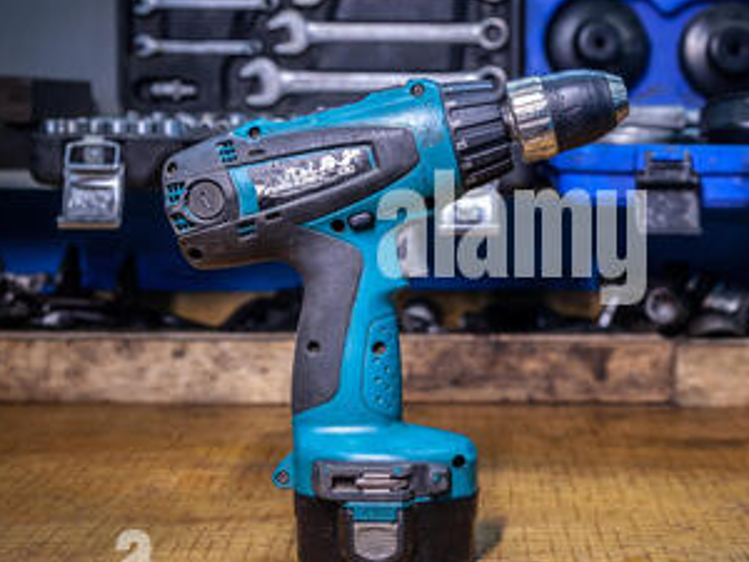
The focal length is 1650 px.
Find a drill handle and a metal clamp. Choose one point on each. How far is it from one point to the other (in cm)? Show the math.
Drill handle: pixel (345, 330), depth ≈ 80.4 cm
Metal clamp: pixel (93, 186), depth ≈ 110.5 cm
Difference across the image ≈ 21.7 cm
Depth difference = 110.5 - 80.4 = 30.1 cm
Straight-line distance = √(difference across the image² + depth difference²) = √(21.7² + 30.1²) = 37.1 cm
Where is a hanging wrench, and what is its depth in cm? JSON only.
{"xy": [338, 81], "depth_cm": 128.5}
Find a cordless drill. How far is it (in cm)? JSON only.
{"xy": [353, 285], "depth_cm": 80.7}
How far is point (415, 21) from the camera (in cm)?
130.2
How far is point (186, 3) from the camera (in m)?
1.293
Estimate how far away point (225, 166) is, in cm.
79.3
